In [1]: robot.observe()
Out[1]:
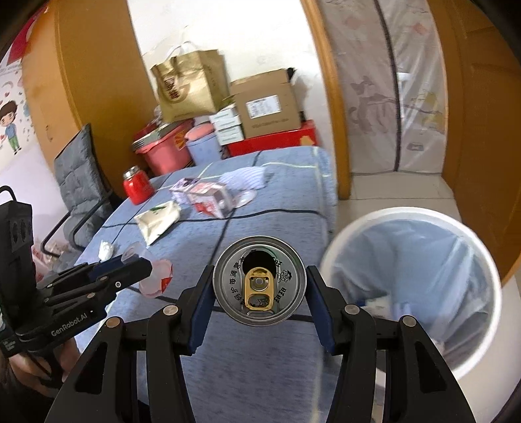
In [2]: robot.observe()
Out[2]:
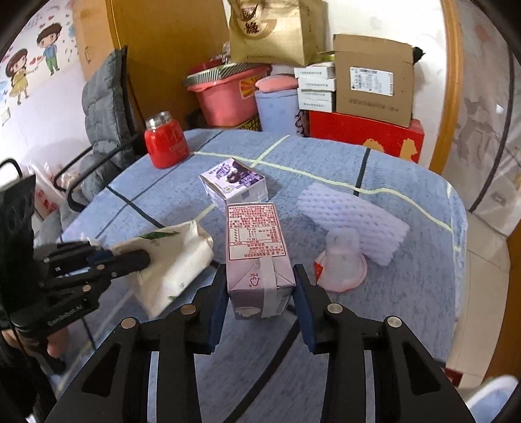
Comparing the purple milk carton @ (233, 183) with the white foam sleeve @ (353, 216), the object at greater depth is the purple milk carton.
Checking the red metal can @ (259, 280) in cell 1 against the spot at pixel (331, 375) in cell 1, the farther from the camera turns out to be the spot at pixel (331, 375) in cell 1.
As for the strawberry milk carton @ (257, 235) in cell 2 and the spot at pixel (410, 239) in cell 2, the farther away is the spot at pixel (410, 239) in cell 2.
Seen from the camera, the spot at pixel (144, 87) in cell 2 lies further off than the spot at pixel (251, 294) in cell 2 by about 445 millimetres.
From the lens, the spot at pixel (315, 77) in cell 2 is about 510 millimetres away.
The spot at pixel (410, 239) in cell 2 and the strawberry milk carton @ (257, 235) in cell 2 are 158 millimetres apart.
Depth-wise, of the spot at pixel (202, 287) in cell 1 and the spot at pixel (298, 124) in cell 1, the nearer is the spot at pixel (202, 287) in cell 1.
